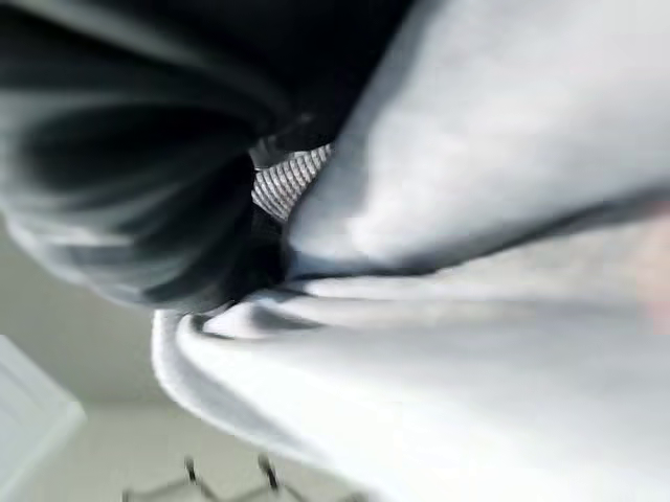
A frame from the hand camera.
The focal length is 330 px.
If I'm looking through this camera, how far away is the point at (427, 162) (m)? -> 0.060 m.
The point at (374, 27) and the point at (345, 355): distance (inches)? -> 2.5 in.
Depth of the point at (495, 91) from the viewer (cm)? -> 5.4 cm.
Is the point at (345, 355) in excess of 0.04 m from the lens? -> Yep.
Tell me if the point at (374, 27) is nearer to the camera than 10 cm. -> Yep.
